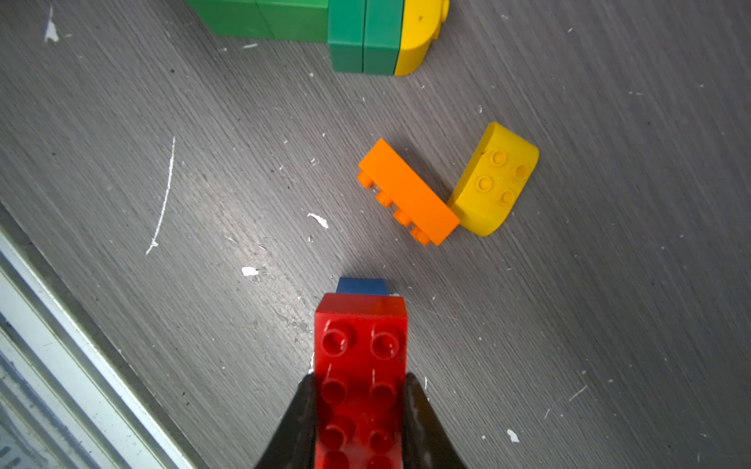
- distance from camera to the orange brick at 406,190: 14 cm
- longest side of the orange brick at 406,190: 6 cm
- est. distance the loose yellow rounded brick at 494,180 to the orange brick at 406,190: 6 cm
